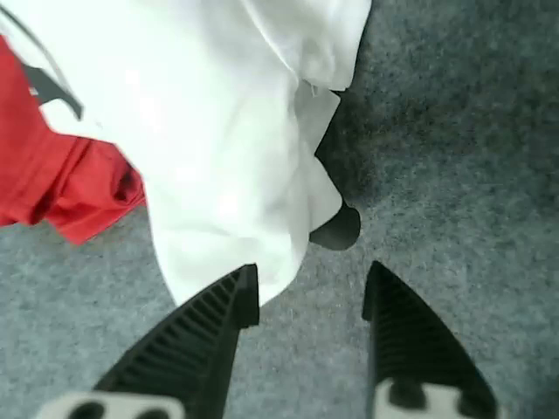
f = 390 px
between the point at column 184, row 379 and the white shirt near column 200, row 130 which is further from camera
The white shirt near column 200, row 130

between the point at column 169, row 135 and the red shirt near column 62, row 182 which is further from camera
The red shirt near column 62, row 182

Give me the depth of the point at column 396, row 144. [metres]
0.181 m

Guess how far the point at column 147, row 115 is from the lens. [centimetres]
13.5 cm

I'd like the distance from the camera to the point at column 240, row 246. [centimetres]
16.2 cm

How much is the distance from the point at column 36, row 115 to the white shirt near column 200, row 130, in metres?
0.121 m

